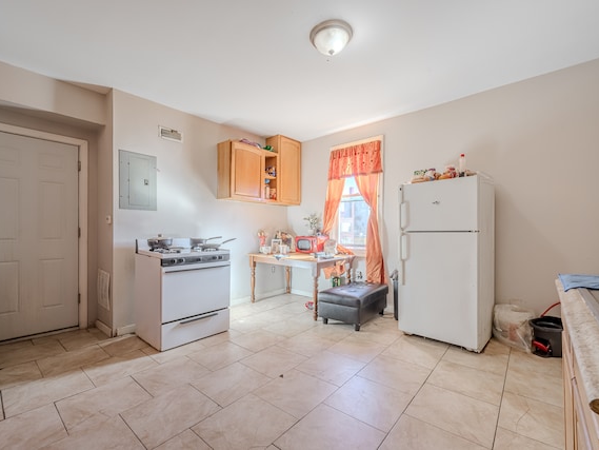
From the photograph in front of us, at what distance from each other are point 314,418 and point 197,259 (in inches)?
71.8

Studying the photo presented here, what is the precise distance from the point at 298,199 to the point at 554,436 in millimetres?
3815

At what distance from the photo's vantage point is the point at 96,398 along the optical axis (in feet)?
6.16

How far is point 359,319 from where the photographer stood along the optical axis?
3.05 m

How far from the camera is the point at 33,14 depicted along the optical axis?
1926 millimetres

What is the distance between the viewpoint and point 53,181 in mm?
3058

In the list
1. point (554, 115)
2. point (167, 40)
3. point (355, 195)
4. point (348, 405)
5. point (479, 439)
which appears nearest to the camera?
point (479, 439)

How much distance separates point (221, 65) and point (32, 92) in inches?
73.4

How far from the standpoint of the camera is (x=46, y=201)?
119 inches

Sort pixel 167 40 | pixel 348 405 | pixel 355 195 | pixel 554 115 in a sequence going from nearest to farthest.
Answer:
pixel 348 405, pixel 167 40, pixel 554 115, pixel 355 195

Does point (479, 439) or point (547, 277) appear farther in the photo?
point (547, 277)

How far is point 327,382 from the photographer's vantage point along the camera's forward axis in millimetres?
2074

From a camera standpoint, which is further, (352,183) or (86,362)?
(352,183)

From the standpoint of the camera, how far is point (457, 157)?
10.3 ft

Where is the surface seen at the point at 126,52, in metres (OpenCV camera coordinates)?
(-1.47, -1.48, 2.34)

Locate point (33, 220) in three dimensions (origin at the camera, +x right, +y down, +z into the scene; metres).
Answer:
(-2.85, -0.05, 2.94)

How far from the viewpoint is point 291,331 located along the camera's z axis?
3057 millimetres

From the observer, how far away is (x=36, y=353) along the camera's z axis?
101 inches

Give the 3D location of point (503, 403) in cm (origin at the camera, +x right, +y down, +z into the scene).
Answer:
(136, 118, 181)

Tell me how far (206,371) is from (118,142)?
2524mm

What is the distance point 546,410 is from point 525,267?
1.48 meters

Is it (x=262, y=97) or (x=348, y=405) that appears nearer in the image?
(x=348, y=405)

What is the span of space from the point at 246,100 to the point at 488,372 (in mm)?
3558
